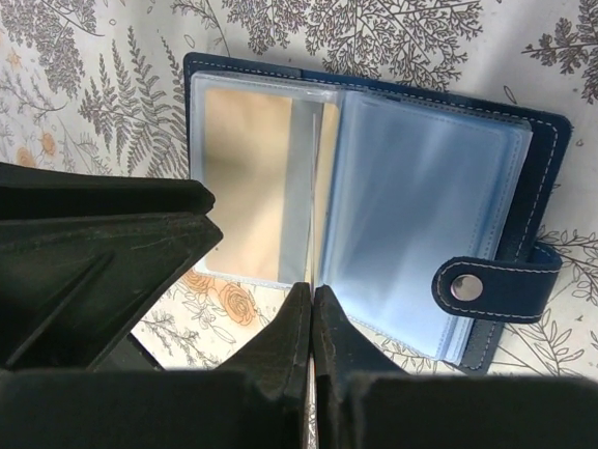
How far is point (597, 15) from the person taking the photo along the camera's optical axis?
125 mm

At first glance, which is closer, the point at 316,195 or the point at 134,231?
the point at 134,231

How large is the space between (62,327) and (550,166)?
0.171 metres

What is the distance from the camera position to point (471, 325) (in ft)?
0.544

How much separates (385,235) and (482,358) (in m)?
0.062

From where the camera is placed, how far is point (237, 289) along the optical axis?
10.31 inches

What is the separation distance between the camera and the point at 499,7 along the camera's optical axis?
14.0 cm

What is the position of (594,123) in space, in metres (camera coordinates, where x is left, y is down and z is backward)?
(-0.090, -0.031, -0.133)

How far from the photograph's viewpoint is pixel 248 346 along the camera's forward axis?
9.1 cm

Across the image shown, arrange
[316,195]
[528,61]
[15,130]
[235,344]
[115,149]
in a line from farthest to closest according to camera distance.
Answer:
[15,130], [115,149], [235,344], [316,195], [528,61]

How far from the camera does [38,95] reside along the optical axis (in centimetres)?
34.6

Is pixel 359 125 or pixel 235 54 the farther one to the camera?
pixel 235 54

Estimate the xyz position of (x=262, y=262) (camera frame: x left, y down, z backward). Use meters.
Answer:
(0.016, 0.018, -0.205)

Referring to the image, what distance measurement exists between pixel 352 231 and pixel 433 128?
5.6 cm

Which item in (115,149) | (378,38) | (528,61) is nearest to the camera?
(528,61)

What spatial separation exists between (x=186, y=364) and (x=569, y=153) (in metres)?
0.279

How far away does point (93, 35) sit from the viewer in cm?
28.0

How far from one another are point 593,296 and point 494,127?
6.6cm

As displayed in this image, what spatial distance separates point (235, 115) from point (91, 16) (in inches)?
6.32

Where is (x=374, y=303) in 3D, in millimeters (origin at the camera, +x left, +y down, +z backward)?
(-33, 34, -193)

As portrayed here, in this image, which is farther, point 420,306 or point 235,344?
point 235,344

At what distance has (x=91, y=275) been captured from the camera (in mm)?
149

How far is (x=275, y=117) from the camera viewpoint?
174mm
